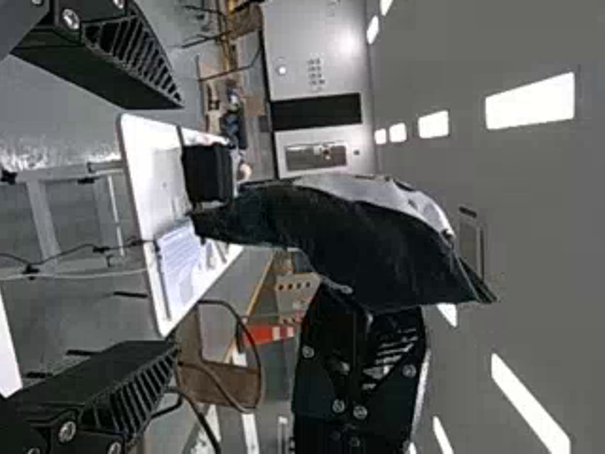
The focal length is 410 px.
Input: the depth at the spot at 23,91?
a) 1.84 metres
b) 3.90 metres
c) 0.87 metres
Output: a
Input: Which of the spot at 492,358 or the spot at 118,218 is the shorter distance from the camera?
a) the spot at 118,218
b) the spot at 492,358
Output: a
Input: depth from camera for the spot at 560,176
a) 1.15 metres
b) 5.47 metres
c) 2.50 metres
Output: c
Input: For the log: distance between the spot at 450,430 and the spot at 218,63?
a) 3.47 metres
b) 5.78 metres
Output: b
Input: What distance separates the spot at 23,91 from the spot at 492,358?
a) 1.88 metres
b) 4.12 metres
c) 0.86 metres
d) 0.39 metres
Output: b
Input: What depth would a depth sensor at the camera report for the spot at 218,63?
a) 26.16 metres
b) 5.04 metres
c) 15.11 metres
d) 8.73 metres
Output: b
